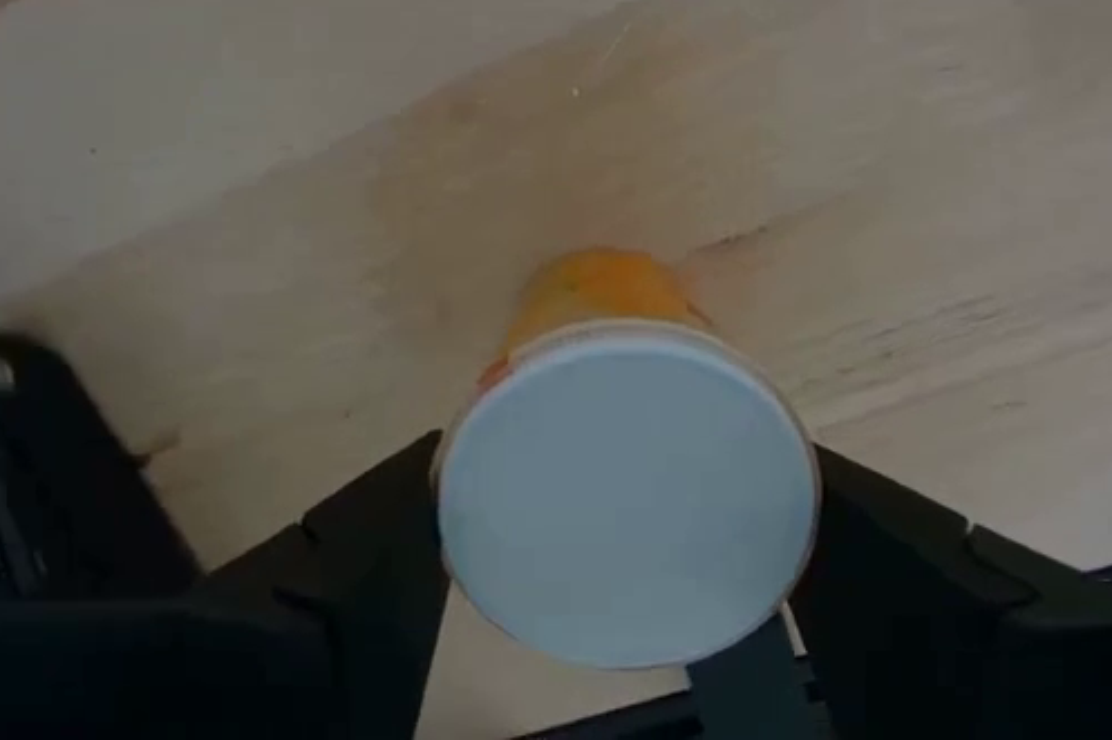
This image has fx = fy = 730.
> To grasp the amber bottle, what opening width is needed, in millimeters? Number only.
40
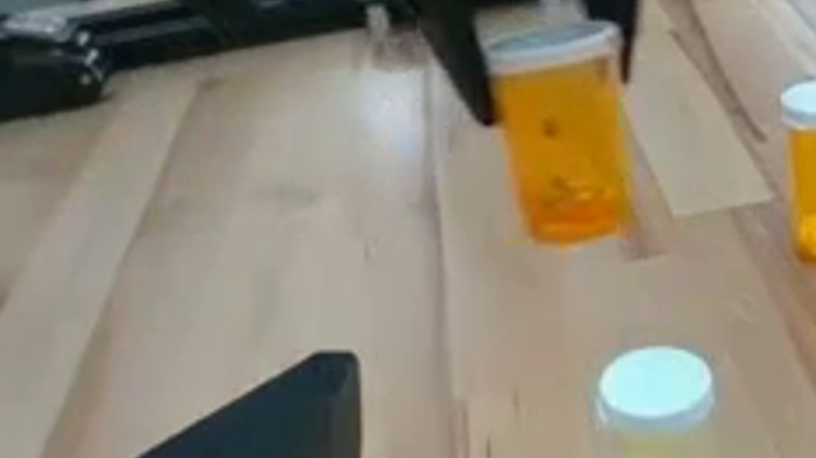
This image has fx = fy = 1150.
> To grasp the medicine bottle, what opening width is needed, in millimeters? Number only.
39
